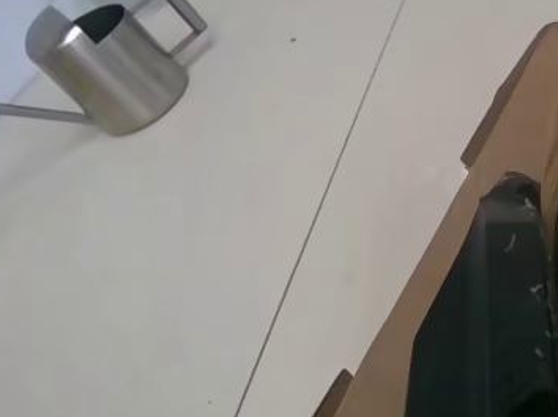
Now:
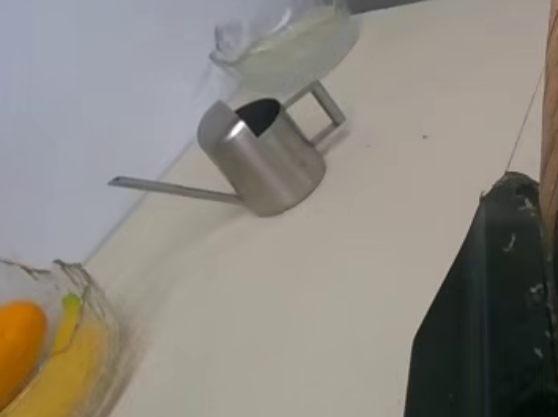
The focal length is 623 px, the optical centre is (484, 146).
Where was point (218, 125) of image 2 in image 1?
[48, 32]
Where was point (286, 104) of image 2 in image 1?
[132, 9]
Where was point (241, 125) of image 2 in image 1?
[77, 31]
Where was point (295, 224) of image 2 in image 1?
[153, 140]
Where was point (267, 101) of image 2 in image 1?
[110, 7]
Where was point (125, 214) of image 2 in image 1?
out of view
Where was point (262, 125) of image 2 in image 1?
[102, 31]
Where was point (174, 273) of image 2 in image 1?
[17, 204]
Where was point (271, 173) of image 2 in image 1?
[120, 86]
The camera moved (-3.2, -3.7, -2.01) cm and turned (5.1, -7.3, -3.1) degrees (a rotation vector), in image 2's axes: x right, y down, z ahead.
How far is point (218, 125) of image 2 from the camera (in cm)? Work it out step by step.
In image 1: (48, 32)
Lens distortion: too large to triangulate
Depth by eye ≈ 47.6 cm
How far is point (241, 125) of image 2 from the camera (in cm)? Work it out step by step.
In image 1: (77, 31)
Lens distortion: too large to triangulate
Depth by eye ≈ 47.2 cm
